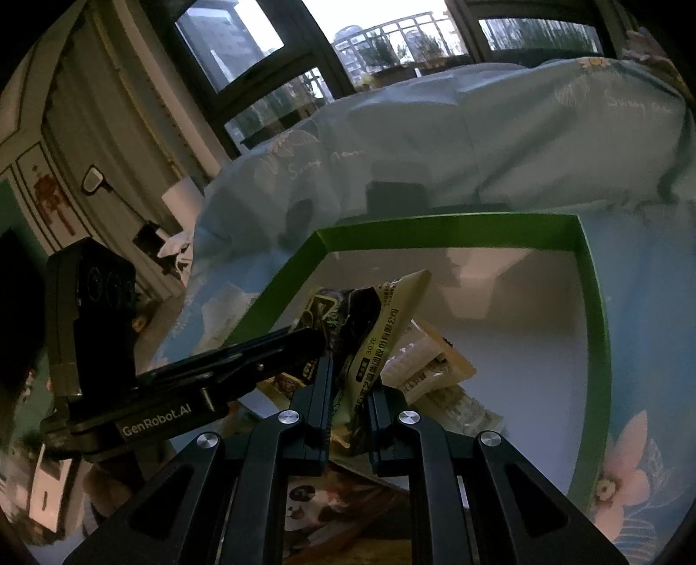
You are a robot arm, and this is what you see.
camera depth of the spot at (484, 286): 0.218 m
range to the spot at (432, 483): 0.048 m
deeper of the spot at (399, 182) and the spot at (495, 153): The spot at (399, 182)
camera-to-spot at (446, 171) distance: 0.334 m
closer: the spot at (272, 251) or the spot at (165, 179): The spot at (272, 251)
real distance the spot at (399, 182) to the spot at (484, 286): 0.229 m
